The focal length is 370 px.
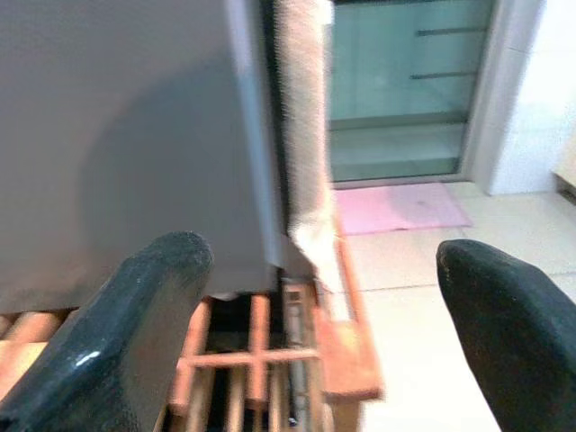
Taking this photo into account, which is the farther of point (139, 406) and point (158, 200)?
point (158, 200)

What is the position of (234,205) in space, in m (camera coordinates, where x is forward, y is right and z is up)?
(0.238, -0.035, 0.009)

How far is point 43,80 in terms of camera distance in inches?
7.42

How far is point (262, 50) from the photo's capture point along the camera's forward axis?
0.183 metres

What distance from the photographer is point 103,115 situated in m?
0.199

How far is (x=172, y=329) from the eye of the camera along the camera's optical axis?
7.6 centimetres

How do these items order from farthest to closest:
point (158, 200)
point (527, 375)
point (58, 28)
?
point (158, 200) → point (58, 28) → point (527, 375)

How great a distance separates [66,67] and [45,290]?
7.04 inches

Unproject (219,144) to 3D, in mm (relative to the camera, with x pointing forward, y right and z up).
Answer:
(211, -40, 44)

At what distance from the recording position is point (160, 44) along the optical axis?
0.180 metres

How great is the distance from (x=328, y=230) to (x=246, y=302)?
0.313ft

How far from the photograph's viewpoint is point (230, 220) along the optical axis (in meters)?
0.245

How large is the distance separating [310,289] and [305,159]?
11.0 cm

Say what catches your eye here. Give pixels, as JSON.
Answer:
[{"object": "pink mat", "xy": [396, 205]}]

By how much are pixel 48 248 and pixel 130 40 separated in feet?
0.528

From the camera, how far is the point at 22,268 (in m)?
0.267

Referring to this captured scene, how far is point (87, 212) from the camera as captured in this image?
0.237m
